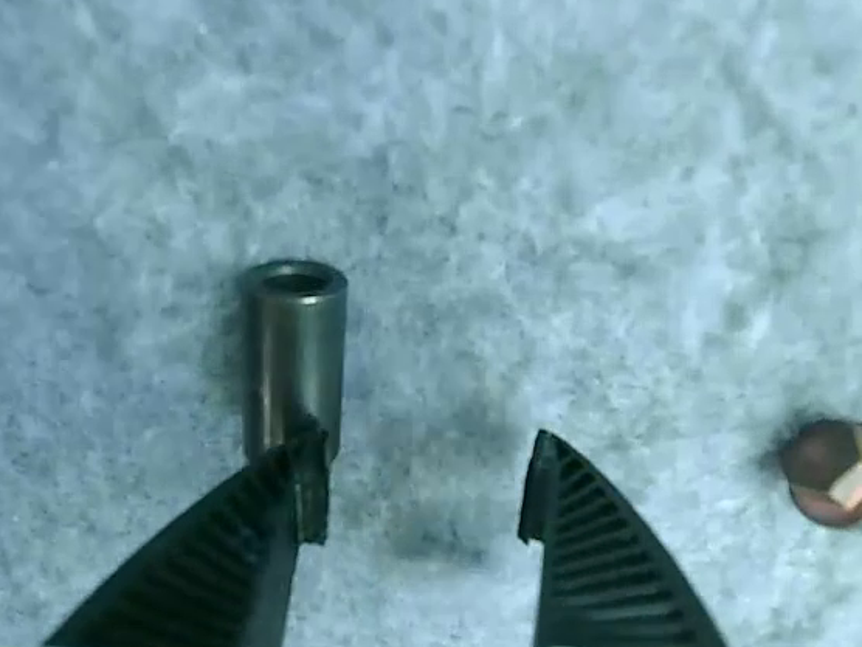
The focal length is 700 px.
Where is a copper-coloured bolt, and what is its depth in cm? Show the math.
Location: (824, 470)
Edges: (819, 419), (819, 523)
Size in the image = 523 - 419 = 104 px
True size: about 1.9 cm
Distance from the camera = focal length * true size / size in the image = 700 * 1.9 / 104 = 12.8 cm
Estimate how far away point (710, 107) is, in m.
0.11
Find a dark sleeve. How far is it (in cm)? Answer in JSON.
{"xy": [293, 354], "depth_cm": 11.6}
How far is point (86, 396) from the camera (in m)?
0.14
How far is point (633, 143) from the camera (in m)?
0.11
